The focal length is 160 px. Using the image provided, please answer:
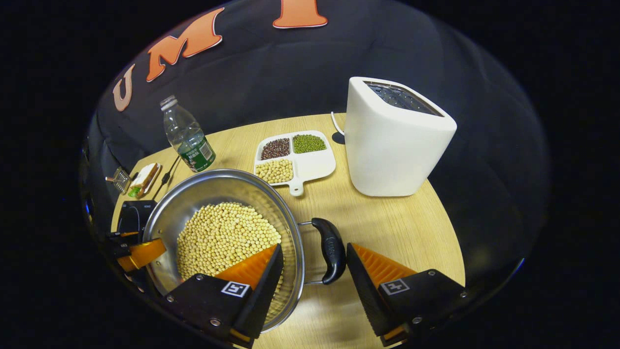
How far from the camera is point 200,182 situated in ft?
0.70

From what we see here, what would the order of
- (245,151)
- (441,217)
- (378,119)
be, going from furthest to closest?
1. (245,151)
2. (441,217)
3. (378,119)

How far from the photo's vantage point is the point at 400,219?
0.22 m

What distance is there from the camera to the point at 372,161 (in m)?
0.20

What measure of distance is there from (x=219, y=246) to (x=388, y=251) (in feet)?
0.83

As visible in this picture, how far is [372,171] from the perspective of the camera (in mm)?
207

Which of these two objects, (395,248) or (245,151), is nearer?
(395,248)

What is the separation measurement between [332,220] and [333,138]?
24.0 cm

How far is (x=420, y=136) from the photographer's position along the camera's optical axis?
143 mm

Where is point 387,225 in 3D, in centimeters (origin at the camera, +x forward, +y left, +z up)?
(21.4, -12.2, -8.9)

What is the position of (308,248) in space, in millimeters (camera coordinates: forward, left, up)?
(199, 3, -118)

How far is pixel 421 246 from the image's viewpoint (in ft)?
0.58

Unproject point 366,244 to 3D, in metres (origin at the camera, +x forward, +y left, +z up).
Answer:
(0.195, -0.082, -0.113)

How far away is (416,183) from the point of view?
21.3 centimetres

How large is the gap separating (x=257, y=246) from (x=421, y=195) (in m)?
0.30

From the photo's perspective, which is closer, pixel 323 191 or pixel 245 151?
pixel 323 191

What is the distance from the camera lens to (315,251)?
0.638ft

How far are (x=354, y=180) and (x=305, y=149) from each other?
140 mm

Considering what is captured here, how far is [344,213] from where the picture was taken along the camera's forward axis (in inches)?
9.33

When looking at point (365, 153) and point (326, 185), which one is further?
point (326, 185)

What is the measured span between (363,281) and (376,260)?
1.01 inches

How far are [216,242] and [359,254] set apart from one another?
0.21 metres

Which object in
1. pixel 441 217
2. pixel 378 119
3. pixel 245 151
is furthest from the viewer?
pixel 245 151
